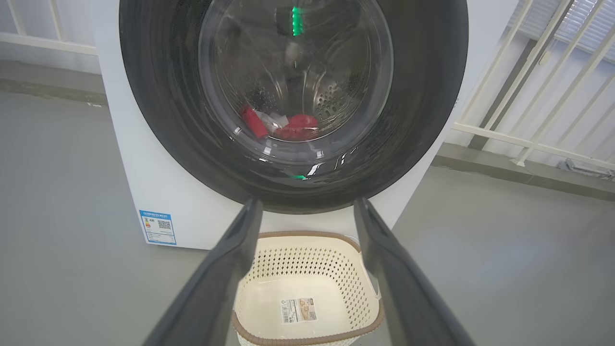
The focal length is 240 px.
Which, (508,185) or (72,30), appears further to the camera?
(508,185)

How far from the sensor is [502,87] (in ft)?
3.984

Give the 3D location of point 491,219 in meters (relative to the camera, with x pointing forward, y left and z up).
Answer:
(1.105, -0.890, -0.167)

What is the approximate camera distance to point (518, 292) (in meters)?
0.771

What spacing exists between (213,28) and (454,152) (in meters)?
1.480

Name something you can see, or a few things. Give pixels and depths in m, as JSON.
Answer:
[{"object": "white railing", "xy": [543, 88], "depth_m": 1.173}, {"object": "steel drum", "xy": [295, 129], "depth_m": 0.474}]

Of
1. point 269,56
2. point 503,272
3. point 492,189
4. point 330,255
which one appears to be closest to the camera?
point 269,56

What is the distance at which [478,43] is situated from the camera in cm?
34.2

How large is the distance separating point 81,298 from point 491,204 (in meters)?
1.595

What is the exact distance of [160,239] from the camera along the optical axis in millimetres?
518

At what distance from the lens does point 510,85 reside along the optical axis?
1.202 metres

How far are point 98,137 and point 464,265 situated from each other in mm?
1353

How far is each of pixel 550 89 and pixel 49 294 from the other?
6.822 feet

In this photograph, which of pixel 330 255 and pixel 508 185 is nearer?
pixel 330 255

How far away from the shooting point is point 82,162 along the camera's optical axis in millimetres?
686

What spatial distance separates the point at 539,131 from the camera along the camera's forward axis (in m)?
1.302

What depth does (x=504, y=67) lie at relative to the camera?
115.9 centimetres

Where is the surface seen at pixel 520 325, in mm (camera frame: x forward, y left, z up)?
(664, -638, -420)
